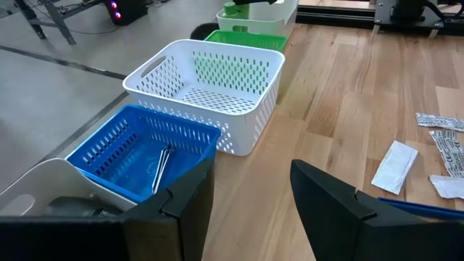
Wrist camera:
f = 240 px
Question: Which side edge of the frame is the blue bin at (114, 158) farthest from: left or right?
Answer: right

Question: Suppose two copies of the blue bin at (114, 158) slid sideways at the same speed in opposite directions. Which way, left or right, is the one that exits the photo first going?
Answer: left

